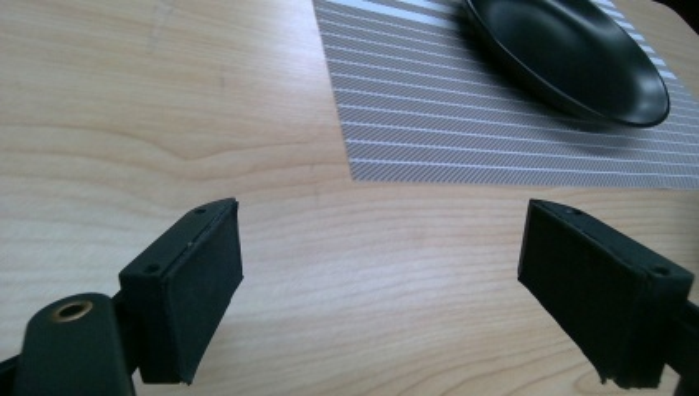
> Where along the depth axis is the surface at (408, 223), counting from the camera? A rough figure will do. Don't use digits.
Eighteen centimetres.
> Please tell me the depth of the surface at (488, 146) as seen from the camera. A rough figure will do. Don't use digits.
Twenty-three centimetres.
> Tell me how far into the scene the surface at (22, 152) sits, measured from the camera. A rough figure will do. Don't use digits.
Fourteen centimetres.
